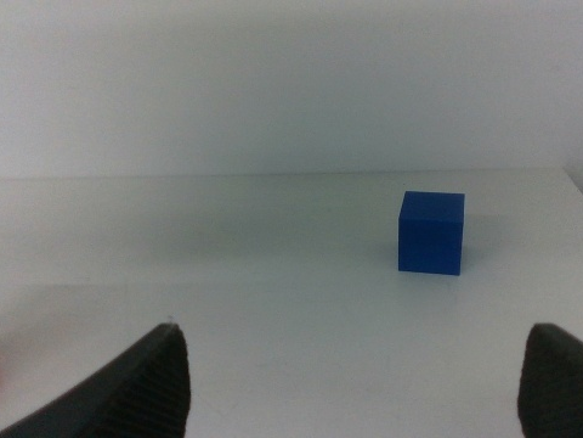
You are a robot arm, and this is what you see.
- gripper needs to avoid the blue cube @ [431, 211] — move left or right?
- Left.
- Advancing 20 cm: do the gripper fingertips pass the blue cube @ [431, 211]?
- No.
